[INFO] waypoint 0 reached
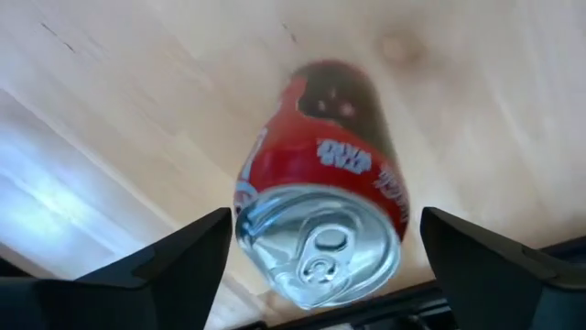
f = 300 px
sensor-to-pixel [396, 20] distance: 163mm
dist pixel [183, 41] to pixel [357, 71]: 110mm
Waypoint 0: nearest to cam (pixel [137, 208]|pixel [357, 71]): Pixel [357, 71]
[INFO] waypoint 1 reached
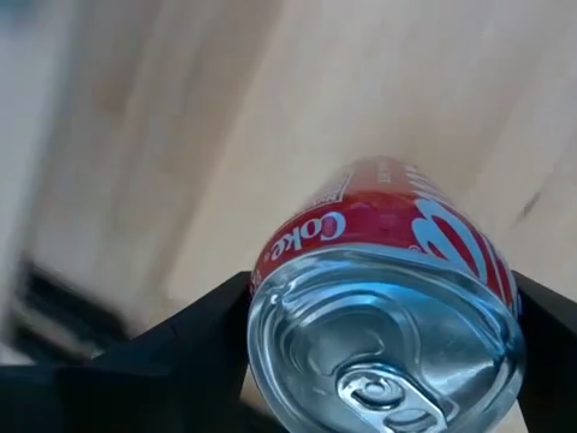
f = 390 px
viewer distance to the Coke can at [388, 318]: 72mm
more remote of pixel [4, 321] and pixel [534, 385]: Pixel [4, 321]
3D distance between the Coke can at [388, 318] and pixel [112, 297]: 378mm
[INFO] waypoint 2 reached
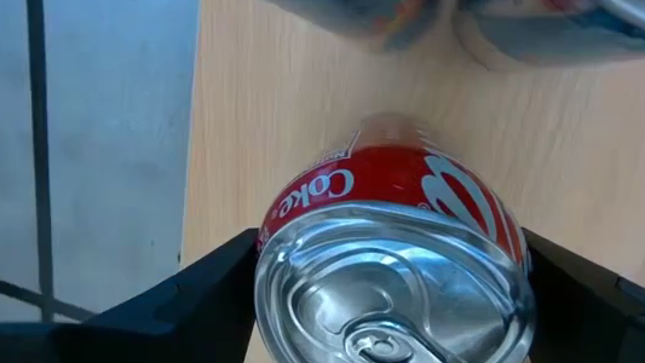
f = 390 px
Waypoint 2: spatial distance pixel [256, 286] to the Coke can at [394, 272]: 28mm
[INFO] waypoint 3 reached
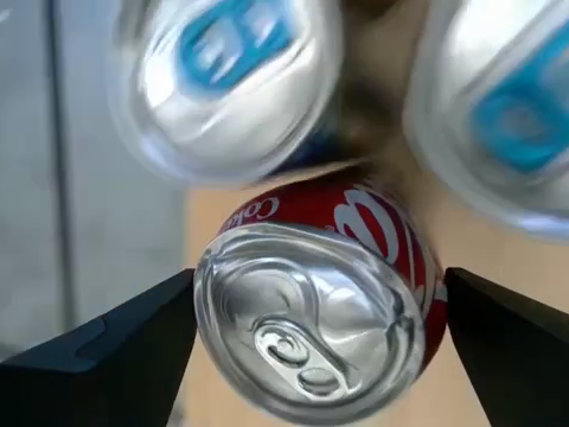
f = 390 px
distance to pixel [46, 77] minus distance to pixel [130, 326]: 1466mm
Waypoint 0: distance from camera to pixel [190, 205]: 266mm
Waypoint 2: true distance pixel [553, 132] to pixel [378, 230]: 139mm
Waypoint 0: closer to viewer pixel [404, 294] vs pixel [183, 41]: Pixel [183, 41]
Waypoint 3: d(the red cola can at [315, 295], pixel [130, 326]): 39mm
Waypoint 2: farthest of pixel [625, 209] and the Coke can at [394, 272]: Pixel [625, 209]
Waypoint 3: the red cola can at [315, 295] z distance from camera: 85mm
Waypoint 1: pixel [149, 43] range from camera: 332mm
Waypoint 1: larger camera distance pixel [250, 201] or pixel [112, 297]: Pixel [112, 297]
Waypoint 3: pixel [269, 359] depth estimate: 92mm
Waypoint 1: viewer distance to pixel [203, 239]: 356mm
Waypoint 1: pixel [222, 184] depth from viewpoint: 341mm
